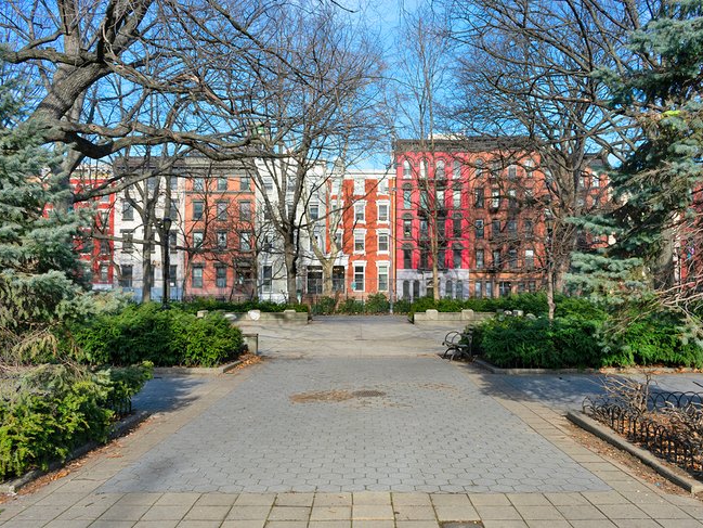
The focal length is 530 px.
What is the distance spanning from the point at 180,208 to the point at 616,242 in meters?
50.6

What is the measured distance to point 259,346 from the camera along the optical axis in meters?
18.5

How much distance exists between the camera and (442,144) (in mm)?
31774

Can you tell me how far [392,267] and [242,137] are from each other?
118 ft

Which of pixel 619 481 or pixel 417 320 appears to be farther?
pixel 417 320

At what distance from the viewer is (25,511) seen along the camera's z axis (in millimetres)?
4464

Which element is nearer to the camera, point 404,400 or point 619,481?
point 619,481

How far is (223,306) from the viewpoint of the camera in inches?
1178

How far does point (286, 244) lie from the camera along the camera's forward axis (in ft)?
94.5

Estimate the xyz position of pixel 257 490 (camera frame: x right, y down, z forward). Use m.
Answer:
(-0.86, 2.07, 4.89)

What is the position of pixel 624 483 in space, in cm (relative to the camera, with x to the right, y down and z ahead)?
(263, 211, 509)

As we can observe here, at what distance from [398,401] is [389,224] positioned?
4451 centimetres

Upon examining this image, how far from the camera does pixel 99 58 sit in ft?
26.7

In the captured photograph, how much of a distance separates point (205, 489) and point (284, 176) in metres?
23.8

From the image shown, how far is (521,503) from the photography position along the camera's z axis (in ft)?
14.9

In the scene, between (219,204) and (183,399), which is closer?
(183,399)

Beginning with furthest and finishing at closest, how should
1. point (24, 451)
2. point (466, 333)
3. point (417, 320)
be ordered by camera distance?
point (417, 320) > point (466, 333) > point (24, 451)

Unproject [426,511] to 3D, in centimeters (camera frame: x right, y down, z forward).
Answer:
(62, 204, 439)

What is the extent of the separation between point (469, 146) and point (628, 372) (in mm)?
14687

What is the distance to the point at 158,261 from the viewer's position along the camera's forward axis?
51.6 m

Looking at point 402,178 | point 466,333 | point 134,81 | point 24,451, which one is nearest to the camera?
point 24,451

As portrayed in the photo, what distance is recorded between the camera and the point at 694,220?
488 cm

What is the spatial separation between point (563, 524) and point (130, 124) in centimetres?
902
